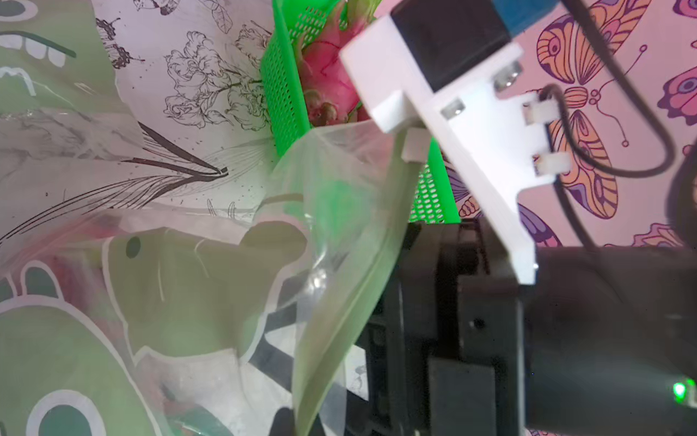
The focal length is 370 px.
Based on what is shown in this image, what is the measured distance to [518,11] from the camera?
11.8cm

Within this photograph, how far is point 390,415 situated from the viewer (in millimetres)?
108

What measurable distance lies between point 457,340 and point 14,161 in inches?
13.87

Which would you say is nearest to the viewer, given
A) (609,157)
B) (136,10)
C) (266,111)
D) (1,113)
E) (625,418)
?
(625,418)

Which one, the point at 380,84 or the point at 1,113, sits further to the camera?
the point at 1,113

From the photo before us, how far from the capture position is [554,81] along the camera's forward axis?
0.641 meters

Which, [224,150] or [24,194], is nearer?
[24,194]

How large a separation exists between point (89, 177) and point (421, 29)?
0.317m

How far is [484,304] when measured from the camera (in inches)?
3.63

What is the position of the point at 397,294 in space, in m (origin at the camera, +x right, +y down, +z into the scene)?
(0.013, 0.020, 0.103)

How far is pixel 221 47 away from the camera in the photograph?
1.522ft

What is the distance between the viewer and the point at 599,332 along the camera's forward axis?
0.110 metres

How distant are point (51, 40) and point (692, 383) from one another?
0.361 metres

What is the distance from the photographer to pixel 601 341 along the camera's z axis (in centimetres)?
10.9

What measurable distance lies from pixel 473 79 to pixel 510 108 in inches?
0.72

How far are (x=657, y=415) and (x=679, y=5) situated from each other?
0.640 metres

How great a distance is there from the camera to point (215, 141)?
1.354ft

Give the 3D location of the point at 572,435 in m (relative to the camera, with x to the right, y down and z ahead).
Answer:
(0.063, 0.058, 0.114)

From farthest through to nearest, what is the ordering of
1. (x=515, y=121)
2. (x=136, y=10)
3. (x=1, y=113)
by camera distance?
(x=136, y=10) → (x=1, y=113) → (x=515, y=121)

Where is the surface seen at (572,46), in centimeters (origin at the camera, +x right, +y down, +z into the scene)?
(34.2, -25.0, 62.6)

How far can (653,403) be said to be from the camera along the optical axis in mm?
105

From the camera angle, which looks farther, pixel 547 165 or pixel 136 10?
pixel 136 10

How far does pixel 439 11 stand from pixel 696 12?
0.614m
